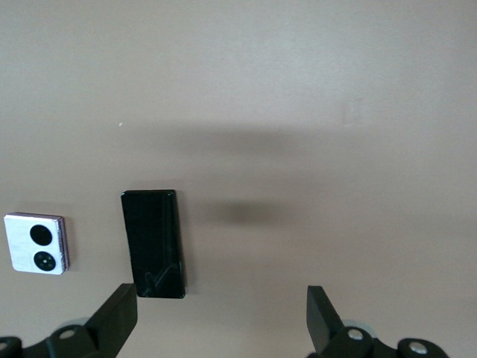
Measured along the approach axis, the fingertips are short of the lavender phone at x=37, y=244 by 22.7 centimetres.
I need to move sideways to line up with the slab at x=153, y=242, and the move is 10.6 centimetres to the left.
To line the gripper up with the lavender phone at x=37, y=244, it needs to move 27.0 centimetres to the left.
